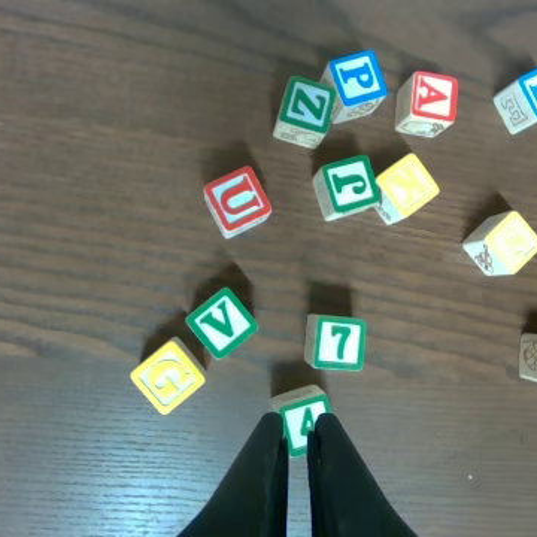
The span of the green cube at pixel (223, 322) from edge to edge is 1.2 inches.
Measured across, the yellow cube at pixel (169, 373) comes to 1.3 inches.
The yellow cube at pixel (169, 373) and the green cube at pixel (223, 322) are 1.6 inches apart.
